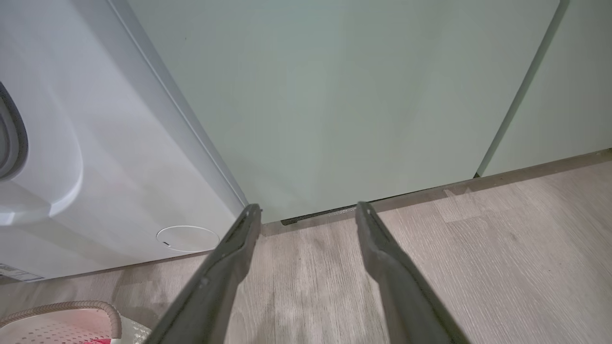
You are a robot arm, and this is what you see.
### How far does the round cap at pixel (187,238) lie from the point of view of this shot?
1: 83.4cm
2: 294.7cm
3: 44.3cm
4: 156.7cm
3

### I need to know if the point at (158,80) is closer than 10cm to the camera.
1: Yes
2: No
2

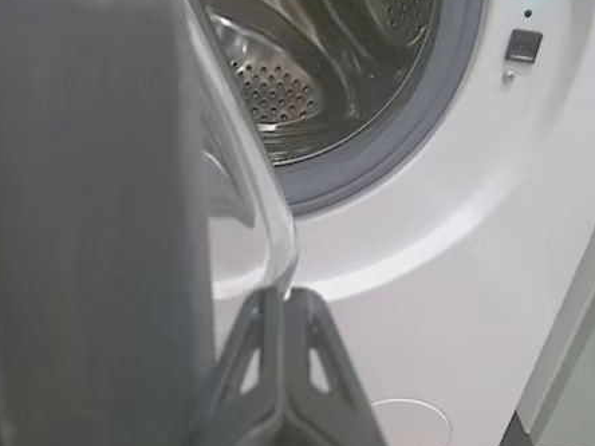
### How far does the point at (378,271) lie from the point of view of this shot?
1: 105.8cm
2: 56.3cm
2

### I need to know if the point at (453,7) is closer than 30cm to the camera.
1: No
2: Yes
1

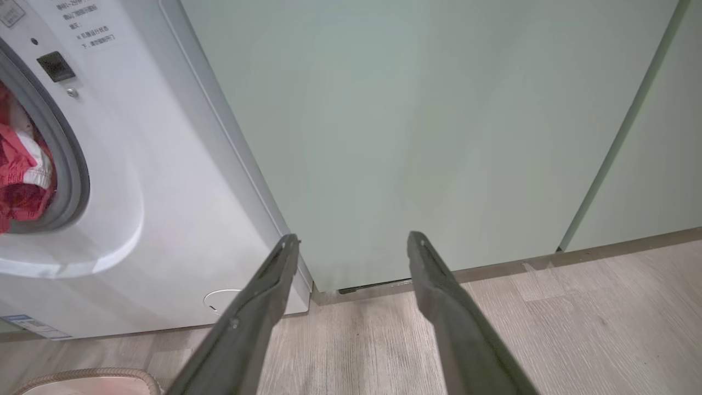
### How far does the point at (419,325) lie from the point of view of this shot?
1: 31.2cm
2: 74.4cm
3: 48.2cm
3

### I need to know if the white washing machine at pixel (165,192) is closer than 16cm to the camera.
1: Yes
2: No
2

